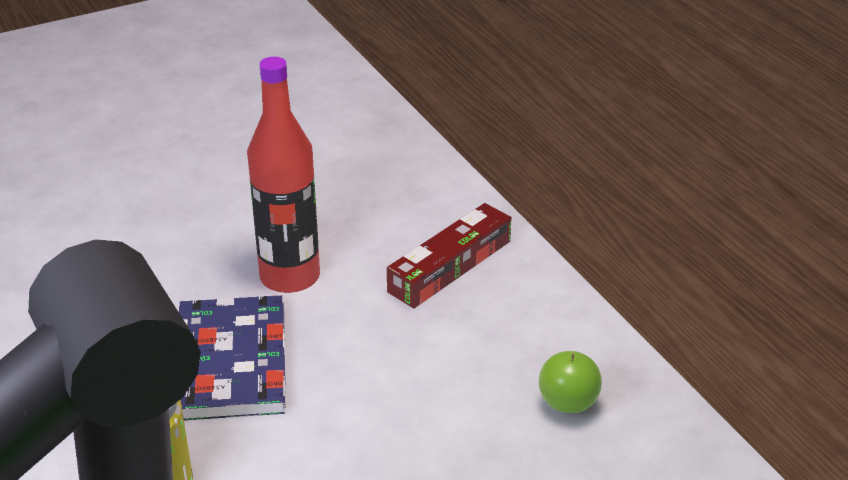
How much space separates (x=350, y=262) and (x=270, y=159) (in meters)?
0.219

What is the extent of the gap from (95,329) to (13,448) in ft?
0.300

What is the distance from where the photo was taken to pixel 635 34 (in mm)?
3772

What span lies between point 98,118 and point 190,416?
0.653 meters

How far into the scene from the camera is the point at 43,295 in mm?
828

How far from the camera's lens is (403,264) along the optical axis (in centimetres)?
150.6

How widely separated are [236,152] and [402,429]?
1.939 ft

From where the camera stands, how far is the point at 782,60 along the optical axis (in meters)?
3.650

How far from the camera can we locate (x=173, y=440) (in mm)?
1209

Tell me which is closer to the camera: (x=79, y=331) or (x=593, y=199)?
(x=79, y=331)

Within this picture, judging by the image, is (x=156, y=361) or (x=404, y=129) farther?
(x=404, y=129)

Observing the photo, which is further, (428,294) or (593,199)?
(593,199)

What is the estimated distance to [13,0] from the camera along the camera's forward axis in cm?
393.2

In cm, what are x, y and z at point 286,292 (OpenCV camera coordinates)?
(-16.9, 6.5, 152.7)

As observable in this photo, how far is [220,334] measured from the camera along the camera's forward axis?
1440 mm

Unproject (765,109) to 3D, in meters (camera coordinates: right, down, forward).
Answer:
(0.946, -0.361, 3.435)

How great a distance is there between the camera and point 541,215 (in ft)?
9.982
